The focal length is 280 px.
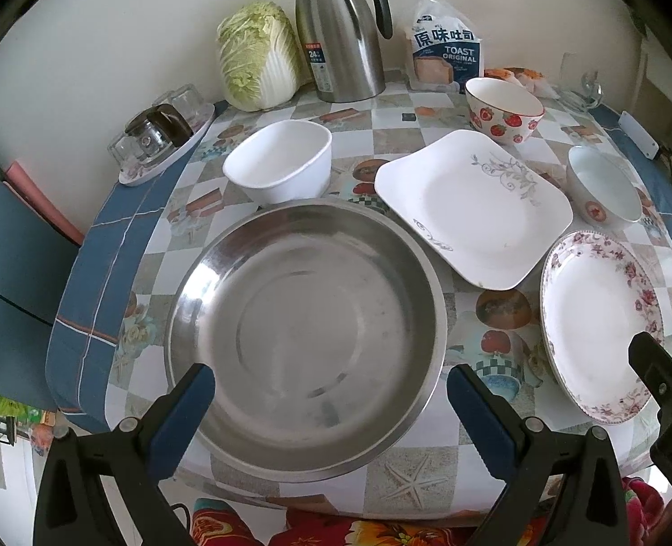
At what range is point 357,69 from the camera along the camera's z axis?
1.151 feet

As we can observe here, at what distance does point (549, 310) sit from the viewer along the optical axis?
176mm

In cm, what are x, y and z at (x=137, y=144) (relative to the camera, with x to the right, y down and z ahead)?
(-38.6, -26.0, 39.2)

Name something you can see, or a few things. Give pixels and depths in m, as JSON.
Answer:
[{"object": "white square bowl", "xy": [282, 166], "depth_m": 0.325}, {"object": "steel basin", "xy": [305, 332], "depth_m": 0.223}]

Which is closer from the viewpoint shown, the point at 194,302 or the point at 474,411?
the point at 474,411

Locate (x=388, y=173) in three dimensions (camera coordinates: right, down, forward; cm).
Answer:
(5.2, -9.7, 25.3)

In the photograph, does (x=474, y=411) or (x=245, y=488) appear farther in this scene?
(x=245, y=488)

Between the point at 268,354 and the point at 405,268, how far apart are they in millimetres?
132

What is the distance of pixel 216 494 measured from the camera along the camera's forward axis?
16.2 centimetres

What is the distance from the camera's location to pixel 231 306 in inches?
9.76

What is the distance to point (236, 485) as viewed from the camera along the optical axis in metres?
0.165

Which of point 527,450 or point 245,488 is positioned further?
point 245,488

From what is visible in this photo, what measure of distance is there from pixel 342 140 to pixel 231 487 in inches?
16.02

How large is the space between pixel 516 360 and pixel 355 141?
0.310 m

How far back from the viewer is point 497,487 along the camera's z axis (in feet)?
0.420

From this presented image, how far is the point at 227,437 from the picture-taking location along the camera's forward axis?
6.83 inches

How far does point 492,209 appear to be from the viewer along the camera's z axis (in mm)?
238

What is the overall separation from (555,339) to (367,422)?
0.166 metres
